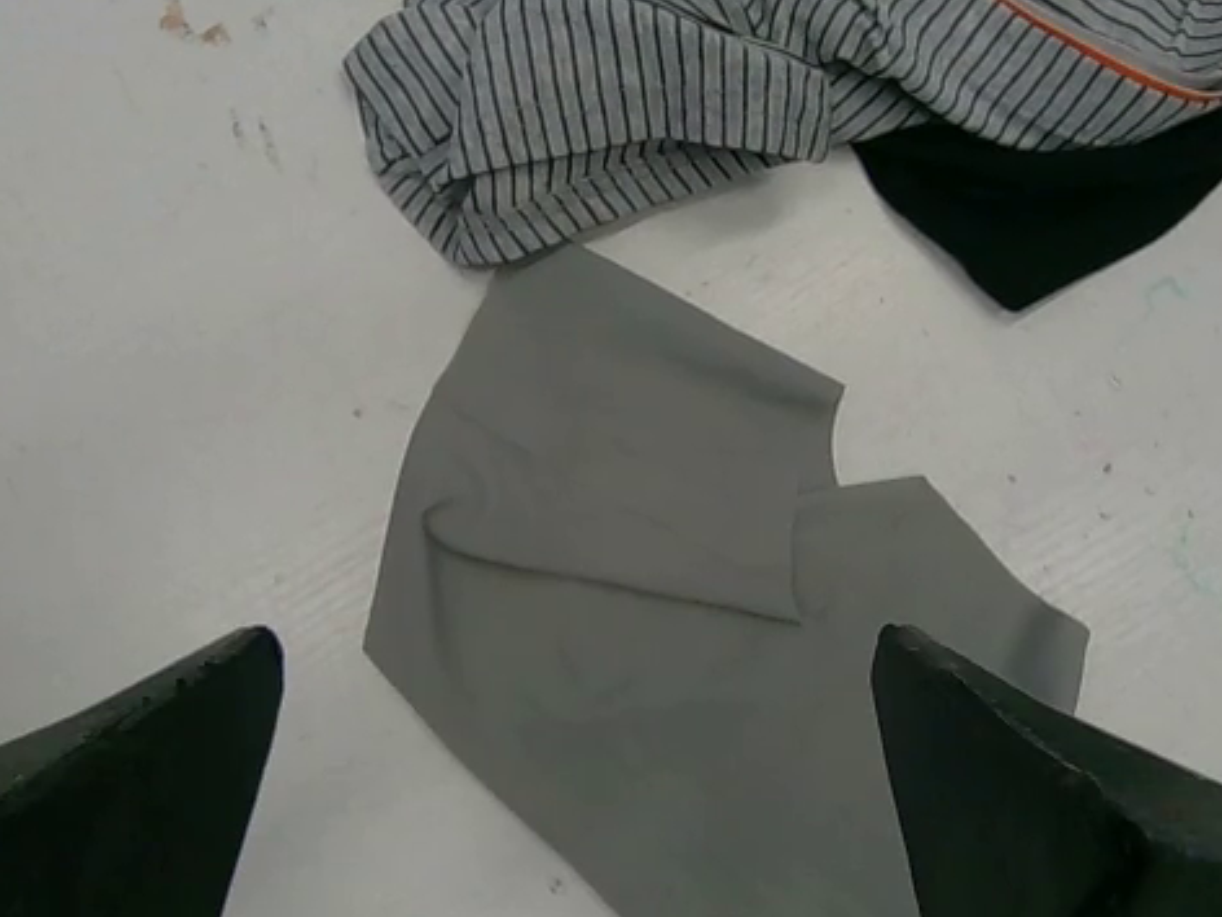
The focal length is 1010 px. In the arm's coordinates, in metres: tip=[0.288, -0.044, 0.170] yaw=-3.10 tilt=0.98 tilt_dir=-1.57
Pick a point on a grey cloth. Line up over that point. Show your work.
Grey cloth: at (638, 591)
Where the gripper would land: (572, 630)
Error right in the image ≈ 0.021 m
Error up in the image ≈ 0.012 m
Image right, in the arm's axes = (cos(yaw), sin(yaw)) = (cos(-3.10), sin(-3.10)) = (-0.999, -0.042)
Image up, in the arm's axes = (-sin(yaw), cos(yaw)) = (0.042, -0.999)
Move = error right · image right + error up · image up = 0.021 · (-0.999, -0.042) + 0.012 · (0.042, -0.999) = (-0.020, -0.013) m
New position = tip + move = (0.288, -0.044) + (-0.020, -0.013) = (0.268, -0.057) m
Distance to move = √((-0.020)² + (-0.013)²) = 0.024 m
Lined up before moving (within 0.02 m)? 0.024 ≥ 0.02, so no
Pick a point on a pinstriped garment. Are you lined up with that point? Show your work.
Pinstriped garment: at (661, 22)
Where the gripper would land: (572, 630)
Error right in the image ≈ 0.024 m
Error up in the image ≈ 0.175 m
Image right, in the arm's axes = (cos(yaw), sin(yaw)) = (cos(-3.10), sin(-3.10)) = (-0.999, -0.042)
Image up, in the arm's axes = (-sin(yaw), cos(yaw)) = (0.042, -0.999)
Move = error right · image right + error up · image up = 0.024 · (-0.999, -0.042) + 0.175 · (0.042, -0.999) = (-0.017, -0.176) m
New position = tip + move = (0.288, -0.044) + (-0.017, -0.176) = (0.271, -0.220) m
Distance to move = √((-0.017)² + (-0.176)²) = 0.177 m
Lined up (within 0.02 m)? 0.177 ≥ 0.02, so no
